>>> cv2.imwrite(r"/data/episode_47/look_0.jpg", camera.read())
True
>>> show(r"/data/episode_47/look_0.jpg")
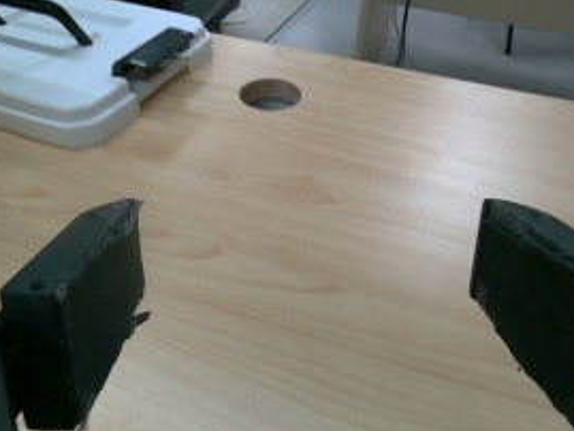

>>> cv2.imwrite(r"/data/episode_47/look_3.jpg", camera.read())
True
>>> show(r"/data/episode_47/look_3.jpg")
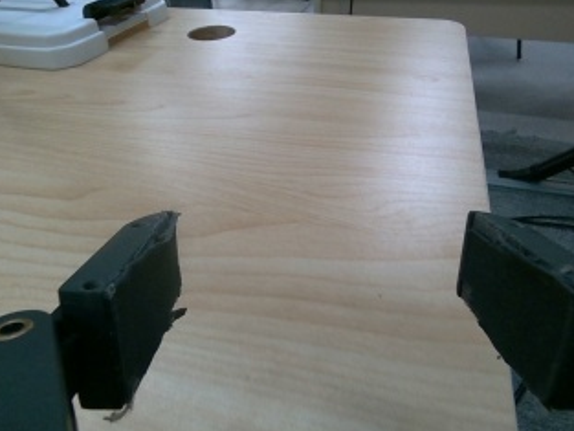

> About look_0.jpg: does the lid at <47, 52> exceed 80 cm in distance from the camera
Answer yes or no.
no
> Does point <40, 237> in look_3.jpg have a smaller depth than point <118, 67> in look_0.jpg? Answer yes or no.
yes
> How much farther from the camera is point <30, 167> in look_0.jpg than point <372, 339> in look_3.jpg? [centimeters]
15.1 cm
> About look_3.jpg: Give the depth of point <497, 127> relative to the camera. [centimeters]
about 143.1 cm
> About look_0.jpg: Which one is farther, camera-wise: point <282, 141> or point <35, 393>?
point <282, 141>
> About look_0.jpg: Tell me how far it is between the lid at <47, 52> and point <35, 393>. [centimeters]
about 34.9 cm
